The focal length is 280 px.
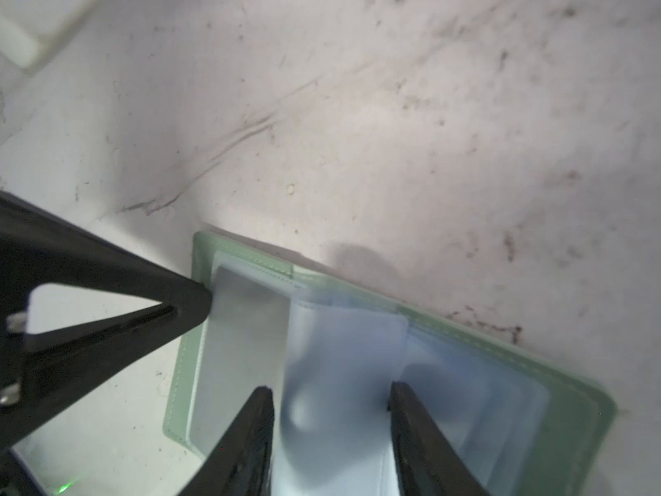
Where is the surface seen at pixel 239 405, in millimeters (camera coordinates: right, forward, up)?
(-44, 136, -71)

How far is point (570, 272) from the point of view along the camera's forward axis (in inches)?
3.07

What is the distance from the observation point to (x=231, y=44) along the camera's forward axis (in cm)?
11.6

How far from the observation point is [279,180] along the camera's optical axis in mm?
114

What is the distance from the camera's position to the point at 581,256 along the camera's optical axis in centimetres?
7.6

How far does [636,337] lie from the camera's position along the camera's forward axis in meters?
0.074

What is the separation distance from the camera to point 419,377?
0.096 m

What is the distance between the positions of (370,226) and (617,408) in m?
0.083

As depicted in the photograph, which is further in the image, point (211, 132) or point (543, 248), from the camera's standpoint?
point (211, 132)

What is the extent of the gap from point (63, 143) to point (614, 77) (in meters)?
0.274

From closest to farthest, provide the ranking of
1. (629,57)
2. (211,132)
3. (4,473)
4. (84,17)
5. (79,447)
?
(629,57), (211,132), (84,17), (79,447), (4,473)

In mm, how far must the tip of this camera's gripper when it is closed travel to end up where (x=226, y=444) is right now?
37

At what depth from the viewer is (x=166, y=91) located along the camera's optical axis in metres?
0.136

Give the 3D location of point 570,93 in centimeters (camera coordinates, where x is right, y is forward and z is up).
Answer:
(6.4, 7.3, 3.8)

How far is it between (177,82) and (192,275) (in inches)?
3.47

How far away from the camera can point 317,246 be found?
0.360ft

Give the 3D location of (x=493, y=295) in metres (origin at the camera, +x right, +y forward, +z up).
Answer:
(0.050, 0.086, -0.013)

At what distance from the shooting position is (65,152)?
0.181 m

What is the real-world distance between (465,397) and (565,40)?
9.9cm

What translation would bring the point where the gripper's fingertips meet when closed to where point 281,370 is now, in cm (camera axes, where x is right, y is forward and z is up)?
(-2.1, 2.6, -0.1)

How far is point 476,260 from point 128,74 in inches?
7.42

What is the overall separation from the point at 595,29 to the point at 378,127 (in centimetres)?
5.8

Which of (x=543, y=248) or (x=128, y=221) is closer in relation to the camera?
(x=543, y=248)

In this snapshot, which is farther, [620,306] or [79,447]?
[79,447]

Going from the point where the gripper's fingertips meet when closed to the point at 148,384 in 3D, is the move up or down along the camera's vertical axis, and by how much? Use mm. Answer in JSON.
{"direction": "down", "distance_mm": 28}

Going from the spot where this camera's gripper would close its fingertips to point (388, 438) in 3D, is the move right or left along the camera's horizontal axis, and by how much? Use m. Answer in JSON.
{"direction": "right", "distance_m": 0.021}

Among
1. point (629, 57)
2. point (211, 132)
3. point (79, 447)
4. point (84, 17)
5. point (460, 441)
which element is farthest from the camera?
point (79, 447)
